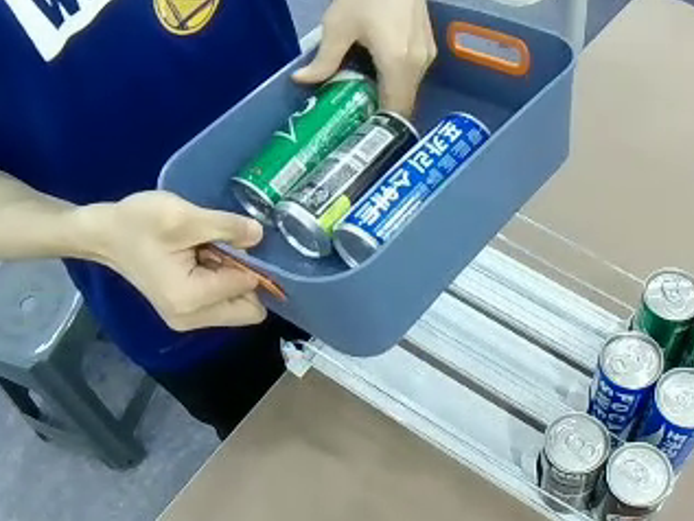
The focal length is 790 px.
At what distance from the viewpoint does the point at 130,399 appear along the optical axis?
176.4cm

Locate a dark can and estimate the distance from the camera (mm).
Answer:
[338, 180], 550 mm

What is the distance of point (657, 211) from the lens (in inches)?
32.47

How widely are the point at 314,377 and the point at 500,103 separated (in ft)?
1.071

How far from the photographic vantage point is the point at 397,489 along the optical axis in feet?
2.304

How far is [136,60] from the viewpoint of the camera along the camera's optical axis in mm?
605

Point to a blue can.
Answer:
[417, 184]

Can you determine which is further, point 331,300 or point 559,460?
point 559,460

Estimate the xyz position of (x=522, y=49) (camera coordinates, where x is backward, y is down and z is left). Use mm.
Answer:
(-585, -165, -130)

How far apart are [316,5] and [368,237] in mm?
2134

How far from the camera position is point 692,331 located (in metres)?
0.613

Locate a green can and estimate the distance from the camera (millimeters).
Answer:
(303,143), 564 millimeters

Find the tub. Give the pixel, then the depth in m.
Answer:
[456,213], 0.512 m

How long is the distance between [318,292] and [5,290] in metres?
1.264

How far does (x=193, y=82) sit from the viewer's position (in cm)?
65.9

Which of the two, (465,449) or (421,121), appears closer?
(421,121)

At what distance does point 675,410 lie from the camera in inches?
21.79

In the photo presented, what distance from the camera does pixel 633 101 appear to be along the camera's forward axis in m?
0.920

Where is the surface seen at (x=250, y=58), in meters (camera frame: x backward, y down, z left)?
(-0.703, -0.184, 0.090)

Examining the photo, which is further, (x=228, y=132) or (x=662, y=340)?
(x=662, y=340)

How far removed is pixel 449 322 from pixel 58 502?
1290 millimetres
